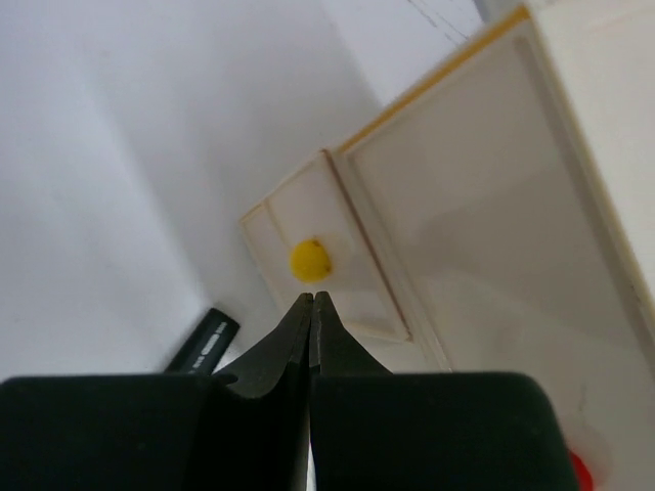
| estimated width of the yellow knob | 1.7 centimeters |
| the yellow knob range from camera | 17.2 centimeters |
